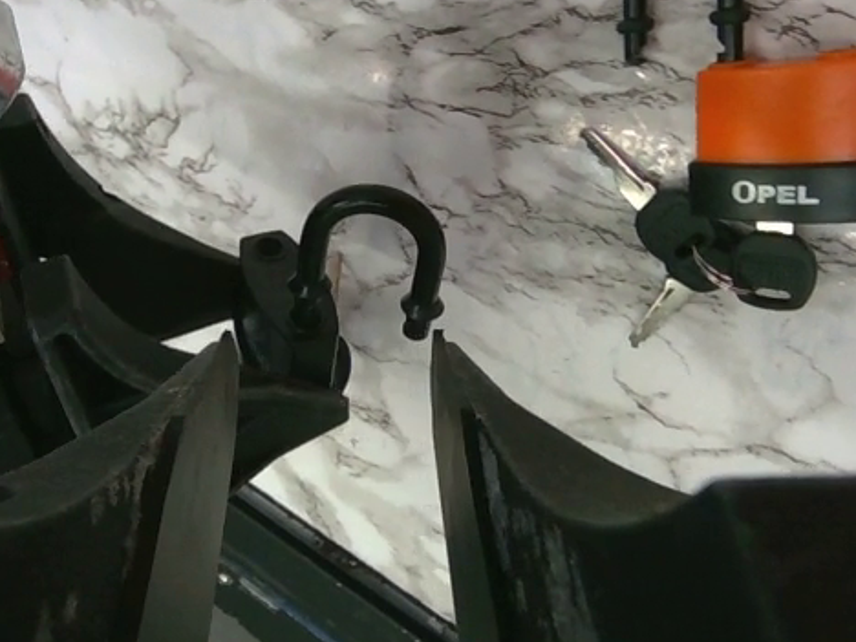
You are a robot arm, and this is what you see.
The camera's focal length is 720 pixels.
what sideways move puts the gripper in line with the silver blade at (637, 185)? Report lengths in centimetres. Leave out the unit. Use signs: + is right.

9.5

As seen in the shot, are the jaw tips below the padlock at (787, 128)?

yes

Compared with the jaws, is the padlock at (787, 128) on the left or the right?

right

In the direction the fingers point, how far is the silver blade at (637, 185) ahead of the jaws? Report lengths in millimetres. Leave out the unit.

86

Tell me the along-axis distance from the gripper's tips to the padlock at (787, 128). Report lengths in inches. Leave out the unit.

2.4

